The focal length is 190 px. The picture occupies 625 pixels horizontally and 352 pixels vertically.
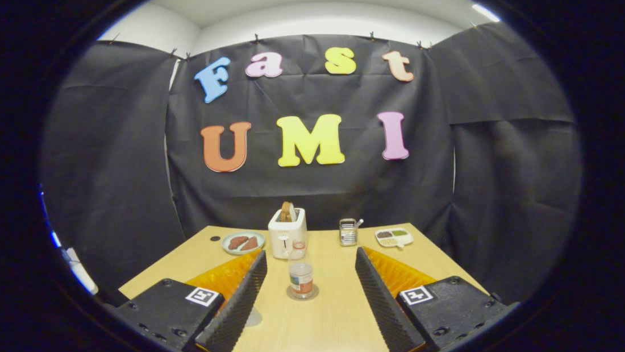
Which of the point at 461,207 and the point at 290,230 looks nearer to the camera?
the point at 290,230

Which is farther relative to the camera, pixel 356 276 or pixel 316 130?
pixel 316 130

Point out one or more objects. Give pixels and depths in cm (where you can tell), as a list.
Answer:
- round coaster [313, 295]: 41.6 cm
- small metal rack [348, 231]: 69.7 cm
- small clear bottle [300, 276]
- white divided dish [394, 237]: 70.0 cm
- white toaster [288, 234]: 59.6 cm
- wooden table [328, 326]

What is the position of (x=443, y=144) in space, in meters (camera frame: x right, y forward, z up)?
(0.793, 0.911, 0.225)

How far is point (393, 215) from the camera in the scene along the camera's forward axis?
0.965m

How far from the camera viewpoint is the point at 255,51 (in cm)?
89.0

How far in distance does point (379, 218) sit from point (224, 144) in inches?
38.58

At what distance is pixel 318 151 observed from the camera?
3.095 feet

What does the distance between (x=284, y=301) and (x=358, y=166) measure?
0.771 metres

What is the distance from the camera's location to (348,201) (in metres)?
0.953

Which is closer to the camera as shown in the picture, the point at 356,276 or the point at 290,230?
the point at 356,276

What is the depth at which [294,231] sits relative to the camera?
1.955ft

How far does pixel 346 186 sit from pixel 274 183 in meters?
0.370

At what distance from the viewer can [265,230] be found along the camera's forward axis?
96.6 cm

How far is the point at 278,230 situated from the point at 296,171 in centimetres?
42.3

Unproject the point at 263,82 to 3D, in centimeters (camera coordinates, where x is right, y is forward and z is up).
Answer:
(-27.7, 91.1, 61.0)

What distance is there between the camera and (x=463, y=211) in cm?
83.3

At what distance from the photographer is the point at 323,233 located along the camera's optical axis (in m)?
0.805
